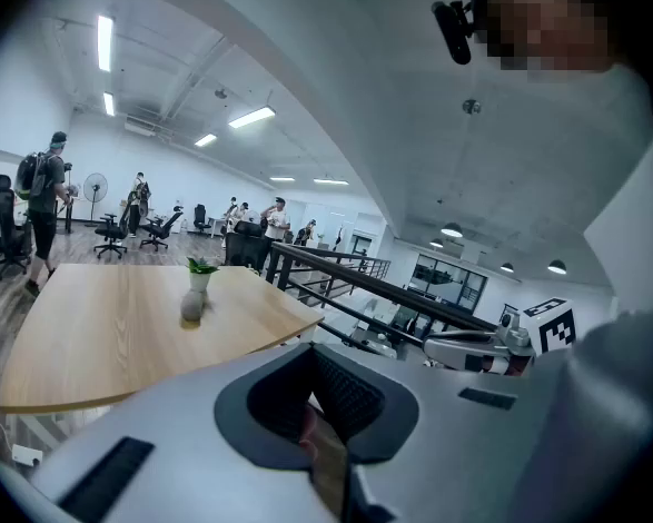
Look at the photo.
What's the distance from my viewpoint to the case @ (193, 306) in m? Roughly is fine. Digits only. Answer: 0.5
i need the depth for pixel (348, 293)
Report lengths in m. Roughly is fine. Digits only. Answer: 3.5
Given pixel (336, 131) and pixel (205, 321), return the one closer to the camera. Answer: pixel (205, 321)
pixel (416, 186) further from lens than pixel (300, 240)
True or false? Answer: false
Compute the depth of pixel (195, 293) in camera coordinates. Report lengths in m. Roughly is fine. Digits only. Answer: 0.6
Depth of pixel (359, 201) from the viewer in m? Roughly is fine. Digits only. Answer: 5.4
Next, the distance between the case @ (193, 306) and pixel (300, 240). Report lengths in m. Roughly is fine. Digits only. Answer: 4.9
